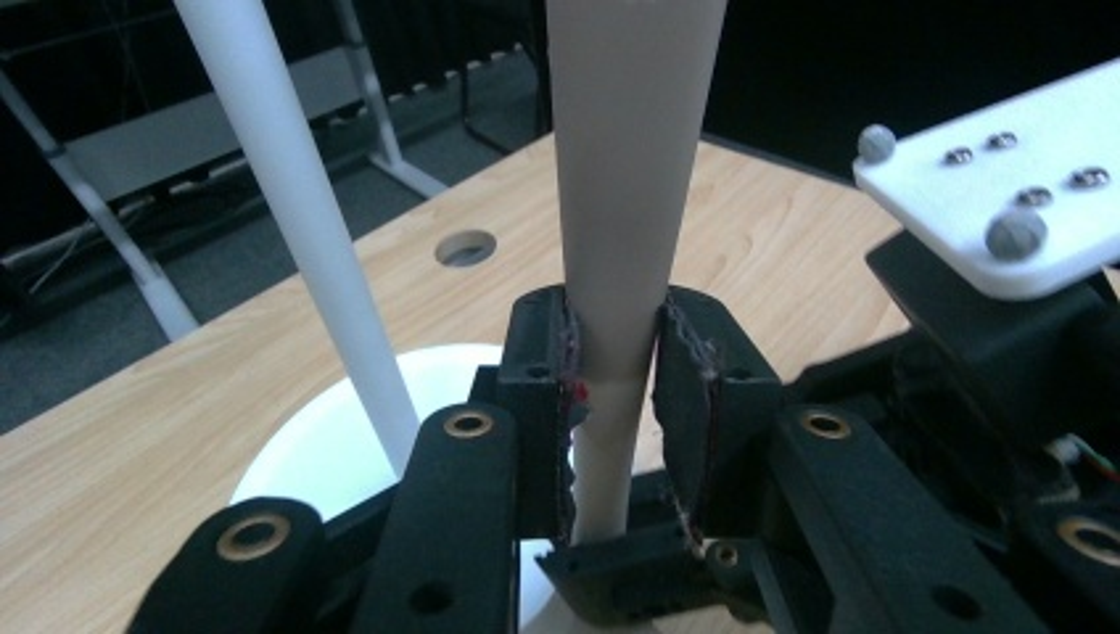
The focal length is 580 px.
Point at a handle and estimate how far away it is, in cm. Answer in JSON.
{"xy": [635, 159], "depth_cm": 7.4}
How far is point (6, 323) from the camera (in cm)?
137.5
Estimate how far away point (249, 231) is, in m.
1.606
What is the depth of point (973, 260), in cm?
10.3
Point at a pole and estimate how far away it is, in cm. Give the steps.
Location: (283, 199)
Edges: (284, 239), (342, 213)
Apparent span = √((342 - 284)² + (239 - 213)²) = 64 px
Real span ≈ 1.8 cm
Depth = focal length · real span / apparent span = 580 · 1.8 / 64 = 16.3 cm
